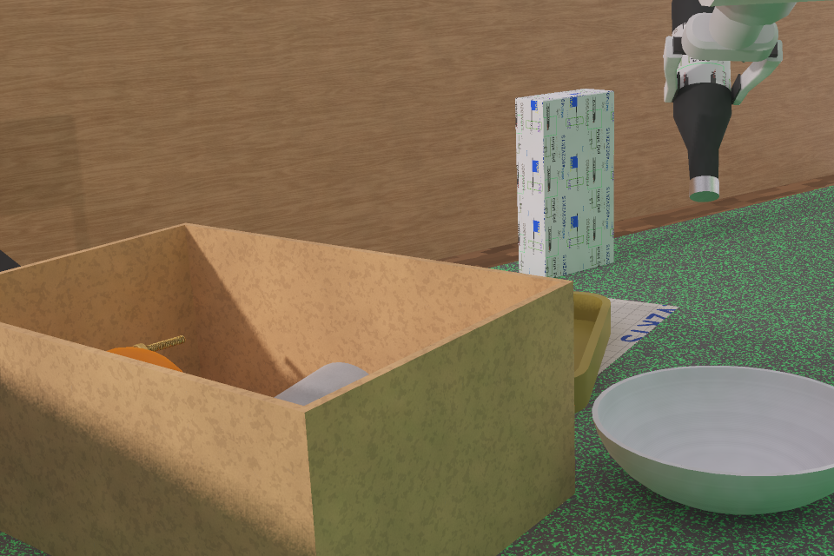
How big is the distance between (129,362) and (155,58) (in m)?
3.15

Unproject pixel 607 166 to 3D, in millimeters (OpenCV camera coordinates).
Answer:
(177, -104, 1003)

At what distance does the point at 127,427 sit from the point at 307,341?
213 millimetres

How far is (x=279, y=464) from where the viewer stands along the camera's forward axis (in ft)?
1.38

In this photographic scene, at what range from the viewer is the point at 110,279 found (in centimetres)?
68.4

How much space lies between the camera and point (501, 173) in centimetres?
430.6

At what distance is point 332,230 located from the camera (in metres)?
3.93

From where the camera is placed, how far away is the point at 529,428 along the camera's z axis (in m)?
0.54

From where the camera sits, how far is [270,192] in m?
3.77

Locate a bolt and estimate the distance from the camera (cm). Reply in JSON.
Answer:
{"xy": [162, 344], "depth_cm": 64.3}

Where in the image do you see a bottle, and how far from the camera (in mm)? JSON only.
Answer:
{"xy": [701, 108], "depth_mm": 1118}

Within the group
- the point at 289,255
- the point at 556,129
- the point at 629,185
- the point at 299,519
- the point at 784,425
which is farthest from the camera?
the point at 629,185

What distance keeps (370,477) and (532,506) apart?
0.14 metres

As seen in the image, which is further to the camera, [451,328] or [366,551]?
[451,328]

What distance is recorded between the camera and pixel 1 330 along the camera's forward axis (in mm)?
524

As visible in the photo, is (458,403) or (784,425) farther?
(784,425)

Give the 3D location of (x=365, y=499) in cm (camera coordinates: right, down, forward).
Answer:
(-2.1, 9.0, 43.9)

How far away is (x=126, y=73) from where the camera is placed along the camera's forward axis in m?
3.41

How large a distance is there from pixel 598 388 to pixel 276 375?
0.22 meters
